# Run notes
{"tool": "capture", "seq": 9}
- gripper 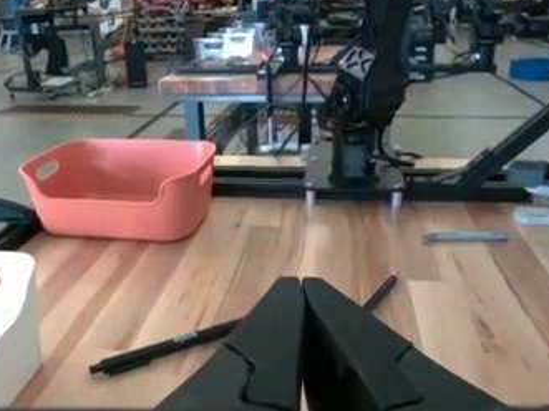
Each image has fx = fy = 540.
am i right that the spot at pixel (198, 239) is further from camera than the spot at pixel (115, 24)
No

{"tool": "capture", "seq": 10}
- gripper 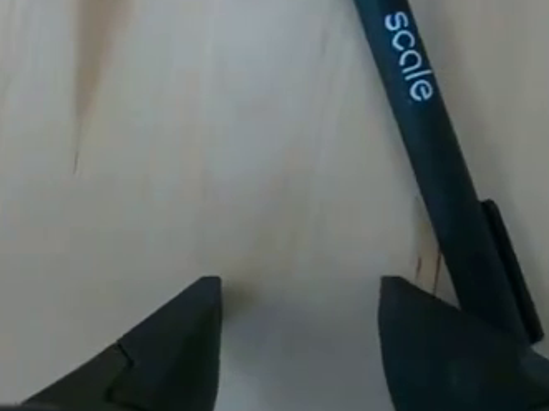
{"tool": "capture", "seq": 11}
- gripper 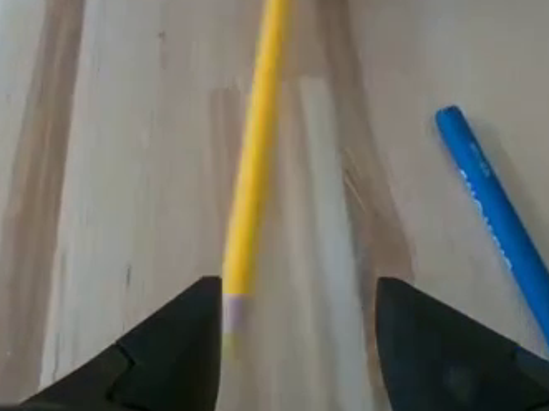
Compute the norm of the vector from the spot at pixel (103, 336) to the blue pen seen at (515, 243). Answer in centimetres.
11.5 cm

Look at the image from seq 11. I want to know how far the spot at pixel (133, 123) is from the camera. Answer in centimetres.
18.1 cm

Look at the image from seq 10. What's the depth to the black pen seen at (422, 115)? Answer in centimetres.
10.3 cm

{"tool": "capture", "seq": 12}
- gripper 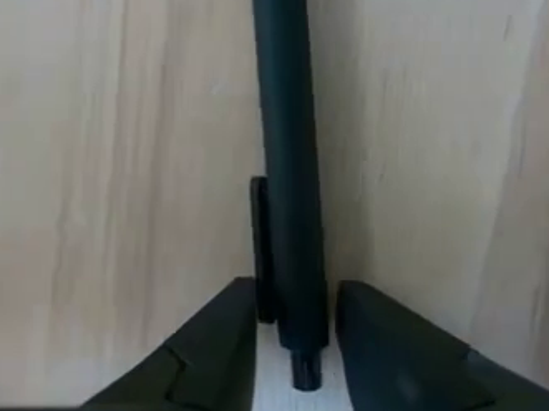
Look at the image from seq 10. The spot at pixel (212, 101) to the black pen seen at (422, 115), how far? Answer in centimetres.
4.0 cm

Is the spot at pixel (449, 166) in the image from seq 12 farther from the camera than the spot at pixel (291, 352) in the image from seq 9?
Yes

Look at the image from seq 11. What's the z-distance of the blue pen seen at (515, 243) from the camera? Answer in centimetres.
14.3 cm

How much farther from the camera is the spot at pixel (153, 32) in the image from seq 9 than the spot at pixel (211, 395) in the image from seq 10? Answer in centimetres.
497.4 cm

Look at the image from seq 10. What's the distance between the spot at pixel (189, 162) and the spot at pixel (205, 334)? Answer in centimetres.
3.7 cm

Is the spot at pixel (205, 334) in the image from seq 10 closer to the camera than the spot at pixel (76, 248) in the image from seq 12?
Yes

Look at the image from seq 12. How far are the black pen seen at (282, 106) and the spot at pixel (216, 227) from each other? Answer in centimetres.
2.7 cm

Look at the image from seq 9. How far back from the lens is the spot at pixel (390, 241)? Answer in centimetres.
58.4 cm

